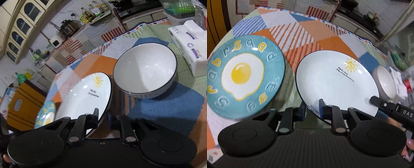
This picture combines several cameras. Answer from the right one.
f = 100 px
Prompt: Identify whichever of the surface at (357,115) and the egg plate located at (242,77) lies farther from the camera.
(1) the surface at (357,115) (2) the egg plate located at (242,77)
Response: (2)

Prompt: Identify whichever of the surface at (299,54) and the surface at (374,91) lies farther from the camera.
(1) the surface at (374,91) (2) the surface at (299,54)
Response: (2)

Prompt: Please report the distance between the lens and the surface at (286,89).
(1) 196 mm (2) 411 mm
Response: (1)

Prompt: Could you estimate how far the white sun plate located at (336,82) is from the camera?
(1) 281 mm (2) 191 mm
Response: (2)

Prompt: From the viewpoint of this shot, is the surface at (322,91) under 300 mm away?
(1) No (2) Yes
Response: (2)

